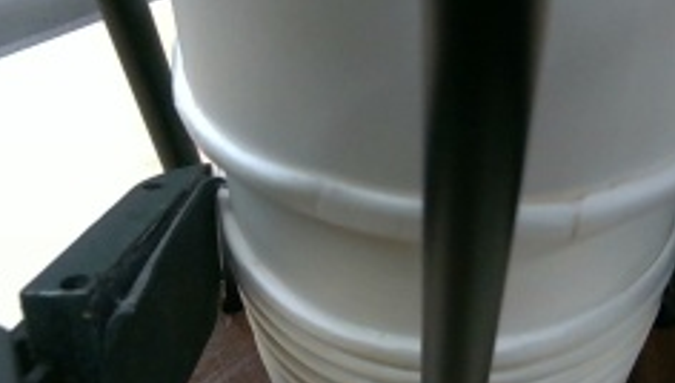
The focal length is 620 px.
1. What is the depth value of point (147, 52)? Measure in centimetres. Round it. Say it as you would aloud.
nine centimetres
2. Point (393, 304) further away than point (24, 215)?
no
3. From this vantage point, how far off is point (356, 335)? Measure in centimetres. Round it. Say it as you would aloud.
seven centimetres
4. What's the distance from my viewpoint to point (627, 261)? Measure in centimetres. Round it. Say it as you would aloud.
six centimetres
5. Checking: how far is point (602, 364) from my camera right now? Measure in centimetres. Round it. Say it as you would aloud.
seven centimetres
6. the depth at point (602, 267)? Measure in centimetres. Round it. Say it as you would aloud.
six centimetres
